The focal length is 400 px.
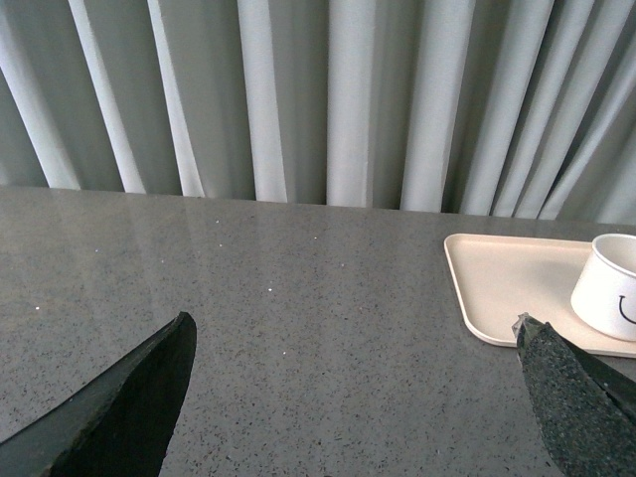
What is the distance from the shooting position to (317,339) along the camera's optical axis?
421mm

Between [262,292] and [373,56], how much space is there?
360mm

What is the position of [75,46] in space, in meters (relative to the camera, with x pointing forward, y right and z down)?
(0.620, -0.383, -0.313)

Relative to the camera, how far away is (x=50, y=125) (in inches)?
26.41

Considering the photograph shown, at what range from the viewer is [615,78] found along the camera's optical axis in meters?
0.551

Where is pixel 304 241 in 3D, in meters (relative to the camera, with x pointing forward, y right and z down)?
(0.598, -0.019, -0.004)

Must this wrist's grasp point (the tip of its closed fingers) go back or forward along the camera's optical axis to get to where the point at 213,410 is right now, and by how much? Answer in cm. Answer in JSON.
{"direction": "forward", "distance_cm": 24.3}

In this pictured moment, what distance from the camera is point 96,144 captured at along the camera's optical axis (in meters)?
0.727

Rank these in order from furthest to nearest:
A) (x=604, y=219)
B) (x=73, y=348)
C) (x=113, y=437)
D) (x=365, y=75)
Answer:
(x=604, y=219), (x=365, y=75), (x=73, y=348), (x=113, y=437)

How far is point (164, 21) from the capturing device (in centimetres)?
53.2

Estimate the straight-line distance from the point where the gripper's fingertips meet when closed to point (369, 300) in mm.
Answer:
383

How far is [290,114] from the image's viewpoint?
626 millimetres

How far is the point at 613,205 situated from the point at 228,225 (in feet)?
2.127

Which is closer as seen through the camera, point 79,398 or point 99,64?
point 79,398

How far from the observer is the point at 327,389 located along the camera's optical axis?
1.202 feet

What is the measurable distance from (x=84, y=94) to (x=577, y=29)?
746 millimetres

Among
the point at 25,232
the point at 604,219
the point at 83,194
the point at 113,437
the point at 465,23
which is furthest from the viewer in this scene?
the point at 83,194

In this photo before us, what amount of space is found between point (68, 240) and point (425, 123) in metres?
0.574

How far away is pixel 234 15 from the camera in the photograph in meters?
0.573

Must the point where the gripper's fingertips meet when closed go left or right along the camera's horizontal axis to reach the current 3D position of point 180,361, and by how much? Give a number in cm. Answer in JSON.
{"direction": "left", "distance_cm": 4.0}

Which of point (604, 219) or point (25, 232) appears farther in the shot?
point (604, 219)

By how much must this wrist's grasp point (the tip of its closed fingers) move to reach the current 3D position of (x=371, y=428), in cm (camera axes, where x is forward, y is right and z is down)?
(23.1, 3.6, 13.4)

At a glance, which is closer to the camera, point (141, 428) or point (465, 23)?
point (141, 428)

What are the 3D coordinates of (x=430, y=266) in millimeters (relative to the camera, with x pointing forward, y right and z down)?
(542, 155, 30)

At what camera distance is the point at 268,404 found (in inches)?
13.81

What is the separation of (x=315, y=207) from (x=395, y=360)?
36.6cm

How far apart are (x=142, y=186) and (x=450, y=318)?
0.583 meters
